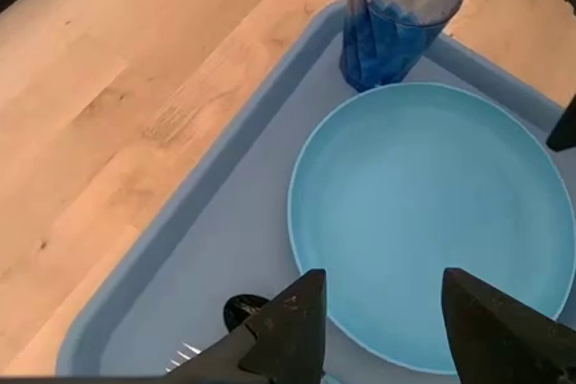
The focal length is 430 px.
State whether the fingertips appear to the right or left of the plate at [428, 191] in the image.

left

gripper moves left: farther from the tray at [211, 253]? True or false?

false

As seen in the picture, which way should the gripper move horizontally to make room between itself and the cup at [421, 7]?

left

With respect to the picture, does the tray at [211, 253] head down or up to reach the cup at [421, 7]?

up

